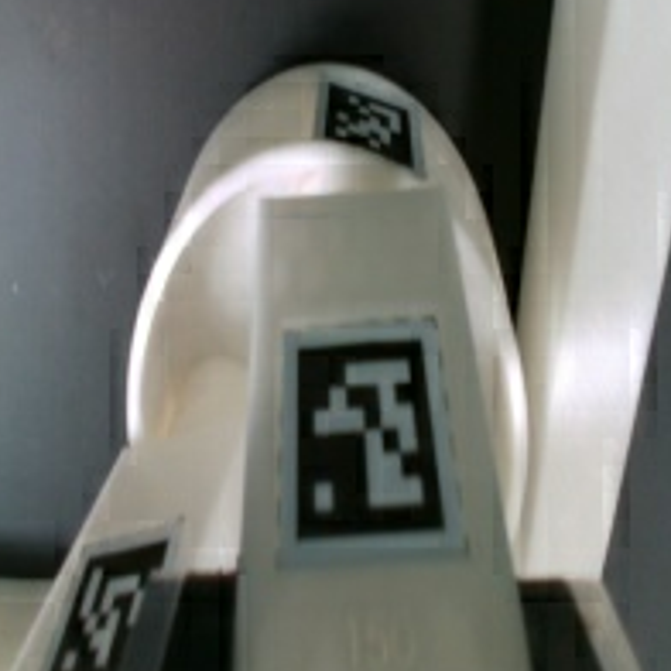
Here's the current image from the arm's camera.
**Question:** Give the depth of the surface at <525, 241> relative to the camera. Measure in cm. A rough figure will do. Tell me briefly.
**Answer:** Roughly 15 centimetres from the viewpoint.

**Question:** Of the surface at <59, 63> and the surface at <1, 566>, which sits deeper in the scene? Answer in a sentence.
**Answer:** The surface at <1, 566> is farther.

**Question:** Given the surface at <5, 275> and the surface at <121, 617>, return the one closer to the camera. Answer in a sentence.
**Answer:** The surface at <121, 617> sits closer.

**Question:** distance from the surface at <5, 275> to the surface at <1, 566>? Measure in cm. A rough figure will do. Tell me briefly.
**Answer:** About 7 centimetres.

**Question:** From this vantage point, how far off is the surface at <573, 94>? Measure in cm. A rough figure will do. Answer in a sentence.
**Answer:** The camera is 12 centimetres from the surface at <573, 94>.

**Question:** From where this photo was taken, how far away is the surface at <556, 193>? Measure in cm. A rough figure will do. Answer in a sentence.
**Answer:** It's about 12 centimetres away.

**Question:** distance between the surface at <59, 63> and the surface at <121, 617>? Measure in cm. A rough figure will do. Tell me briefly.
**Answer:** roughly 8 centimetres

